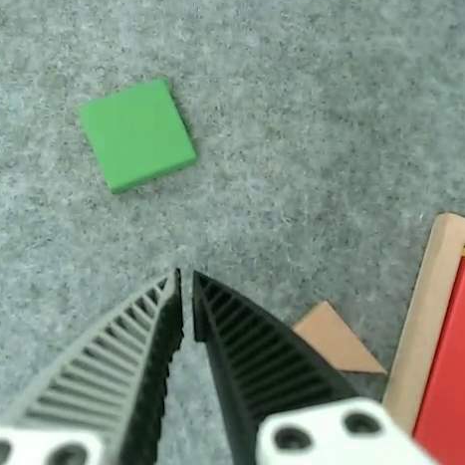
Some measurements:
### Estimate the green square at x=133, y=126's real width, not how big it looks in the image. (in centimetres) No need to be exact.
4cm

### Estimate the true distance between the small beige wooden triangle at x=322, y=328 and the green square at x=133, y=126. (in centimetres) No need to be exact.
10cm

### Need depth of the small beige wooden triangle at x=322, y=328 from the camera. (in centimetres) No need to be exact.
17cm

